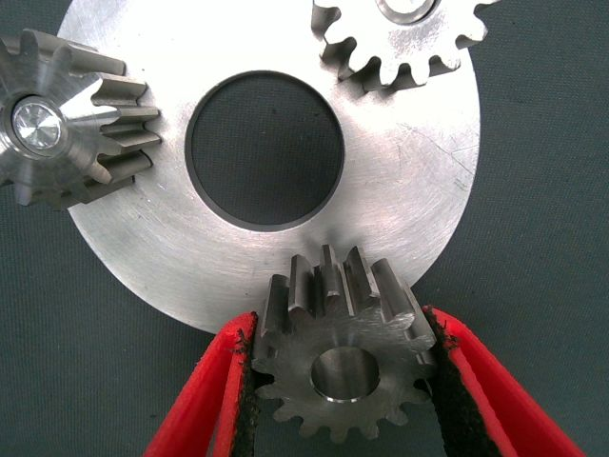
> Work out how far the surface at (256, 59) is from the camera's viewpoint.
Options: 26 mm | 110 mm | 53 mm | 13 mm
110 mm
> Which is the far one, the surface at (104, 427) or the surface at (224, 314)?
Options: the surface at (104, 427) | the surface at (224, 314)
the surface at (104, 427)
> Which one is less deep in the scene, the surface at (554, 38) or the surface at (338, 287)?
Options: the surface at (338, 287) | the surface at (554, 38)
the surface at (338, 287)
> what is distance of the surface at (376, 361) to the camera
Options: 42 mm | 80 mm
80 mm
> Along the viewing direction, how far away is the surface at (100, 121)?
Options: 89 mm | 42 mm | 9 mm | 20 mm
89 mm
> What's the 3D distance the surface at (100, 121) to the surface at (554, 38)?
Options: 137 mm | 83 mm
137 mm
